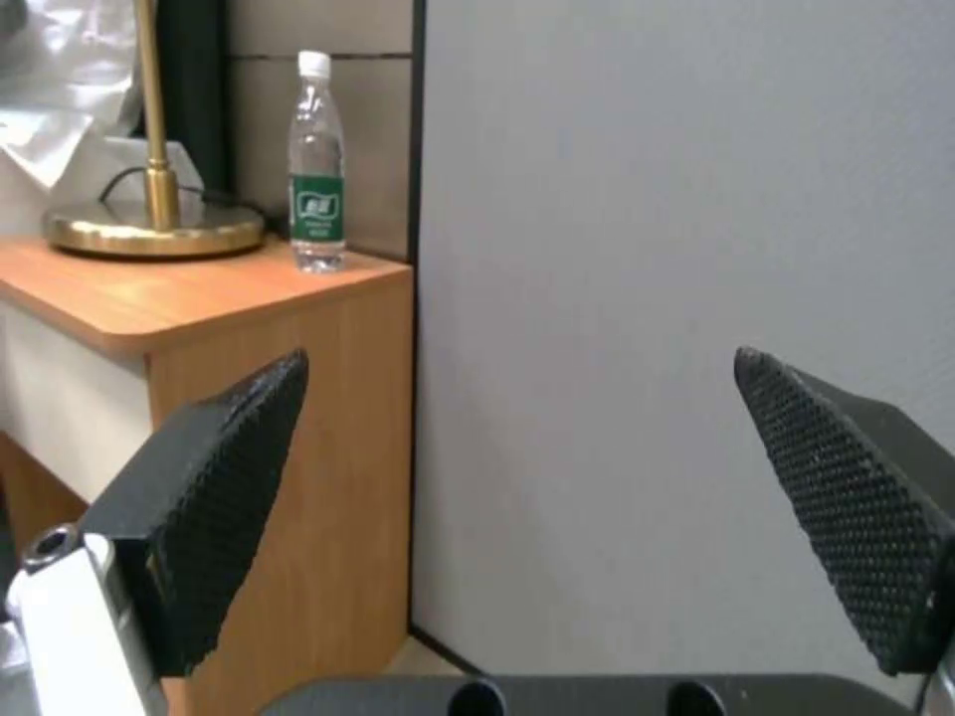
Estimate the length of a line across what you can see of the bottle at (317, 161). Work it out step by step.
Actual span ≈ 6.0 cm
Endpoints: (288, 162), (343, 161)
Span in pixels = √((343 - 288)² + (162 - 161)²) = 55 px
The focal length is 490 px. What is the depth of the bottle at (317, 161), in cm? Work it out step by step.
Distance from the camera = focal length · actual span / span in pixels = 490 · 6.0 / 55 = 53.5 cm
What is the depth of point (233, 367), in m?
0.44
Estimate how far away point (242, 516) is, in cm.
9.2
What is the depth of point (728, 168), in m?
0.42
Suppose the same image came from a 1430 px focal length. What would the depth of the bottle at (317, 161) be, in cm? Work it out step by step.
Distance from the camera = focal length · actual span / span in pixels = 1430 · 6.0 / 55 = 156.0 cm
